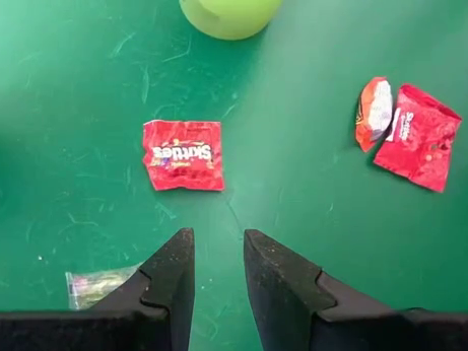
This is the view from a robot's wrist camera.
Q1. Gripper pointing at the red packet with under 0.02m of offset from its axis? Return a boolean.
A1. False

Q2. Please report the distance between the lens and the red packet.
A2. Roughly 0.323m

